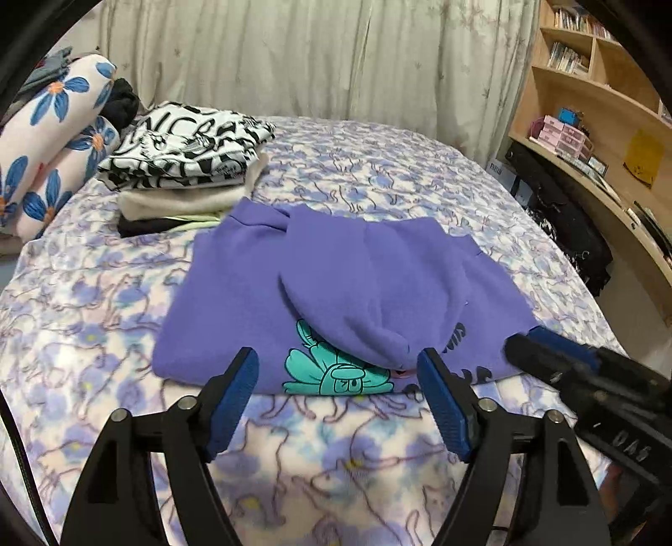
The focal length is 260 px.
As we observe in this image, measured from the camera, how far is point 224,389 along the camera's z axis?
3.25 inches

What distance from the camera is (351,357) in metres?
0.244

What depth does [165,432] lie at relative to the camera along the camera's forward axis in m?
0.058

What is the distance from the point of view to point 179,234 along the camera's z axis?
386 millimetres

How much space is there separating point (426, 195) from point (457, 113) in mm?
870

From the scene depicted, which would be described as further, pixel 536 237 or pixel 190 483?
pixel 536 237

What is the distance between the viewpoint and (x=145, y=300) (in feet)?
0.901

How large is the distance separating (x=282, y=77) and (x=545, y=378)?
144.3cm

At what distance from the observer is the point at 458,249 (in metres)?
0.426

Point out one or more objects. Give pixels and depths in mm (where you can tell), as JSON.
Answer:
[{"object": "bed", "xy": [399, 167], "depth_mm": 703}, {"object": "purple sweatshirt", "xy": [365, 289]}]

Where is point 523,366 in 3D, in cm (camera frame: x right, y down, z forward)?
(10.1, 4.3, 10.6)

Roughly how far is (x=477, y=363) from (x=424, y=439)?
0.118 m

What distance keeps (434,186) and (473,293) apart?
1.418 ft

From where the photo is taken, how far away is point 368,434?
0.212 metres

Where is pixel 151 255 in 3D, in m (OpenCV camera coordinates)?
(-0.293, -0.048, 0.337)

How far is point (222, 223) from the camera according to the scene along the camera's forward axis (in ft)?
1.128

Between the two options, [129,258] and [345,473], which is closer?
[345,473]

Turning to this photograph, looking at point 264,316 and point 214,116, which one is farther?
point 214,116
